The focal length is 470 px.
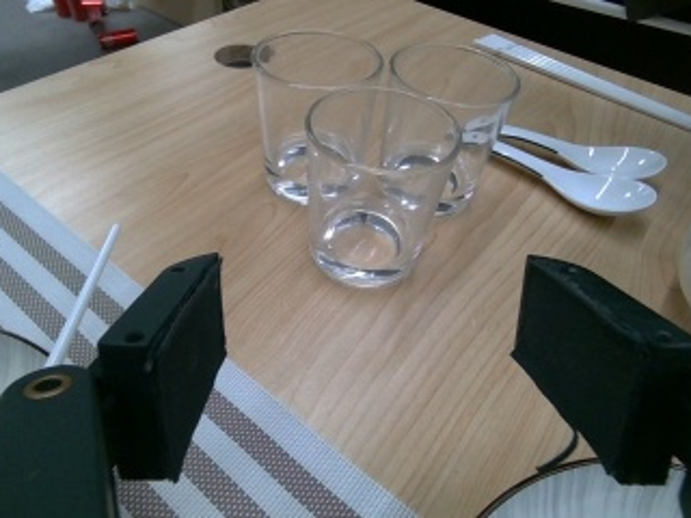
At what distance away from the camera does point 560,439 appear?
0.214 m

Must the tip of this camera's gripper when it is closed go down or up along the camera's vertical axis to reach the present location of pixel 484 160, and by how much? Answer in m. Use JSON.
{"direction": "up", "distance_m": 0.067}

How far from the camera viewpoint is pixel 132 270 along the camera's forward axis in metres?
0.254

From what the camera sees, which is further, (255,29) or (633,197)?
(255,29)

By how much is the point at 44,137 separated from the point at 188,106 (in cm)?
10.6

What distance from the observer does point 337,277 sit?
10.22 inches

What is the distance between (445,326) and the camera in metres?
0.249

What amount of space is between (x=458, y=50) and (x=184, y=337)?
0.882ft

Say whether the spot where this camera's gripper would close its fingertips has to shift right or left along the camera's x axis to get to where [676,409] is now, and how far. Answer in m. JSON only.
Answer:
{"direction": "right", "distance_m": 0.044}

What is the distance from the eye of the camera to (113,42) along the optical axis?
180.8 centimetres

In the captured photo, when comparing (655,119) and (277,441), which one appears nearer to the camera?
(277,441)

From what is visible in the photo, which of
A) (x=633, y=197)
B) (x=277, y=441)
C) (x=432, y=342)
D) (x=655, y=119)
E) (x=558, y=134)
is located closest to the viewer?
(x=277, y=441)

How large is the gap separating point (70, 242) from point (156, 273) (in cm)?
5.7

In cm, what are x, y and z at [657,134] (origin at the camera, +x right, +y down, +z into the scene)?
(26.3, -10.5, 40.1)

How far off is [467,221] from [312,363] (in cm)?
14.4

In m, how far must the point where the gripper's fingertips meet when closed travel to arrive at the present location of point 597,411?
0.053

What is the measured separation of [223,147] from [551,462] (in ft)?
0.912

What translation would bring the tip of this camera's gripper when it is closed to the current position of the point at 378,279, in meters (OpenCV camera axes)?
(0.012, 0.004, 0.143)

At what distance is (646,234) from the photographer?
314mm

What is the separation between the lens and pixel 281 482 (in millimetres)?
189

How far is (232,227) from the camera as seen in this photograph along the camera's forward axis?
0.928 ft

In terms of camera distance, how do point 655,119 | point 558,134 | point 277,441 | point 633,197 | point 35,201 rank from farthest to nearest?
1. point 655,119
2. point 558,134
3. point 633,197
4. point 35,201
5. point 277,441

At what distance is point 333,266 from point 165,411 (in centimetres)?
18.6

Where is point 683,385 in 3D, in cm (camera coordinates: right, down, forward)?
(4.9, 1.8, 7.0)

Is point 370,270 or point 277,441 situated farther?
point 370,270

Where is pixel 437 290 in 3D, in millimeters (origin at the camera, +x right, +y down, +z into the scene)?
(51, 18, 265)

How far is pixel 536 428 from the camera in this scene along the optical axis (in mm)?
216
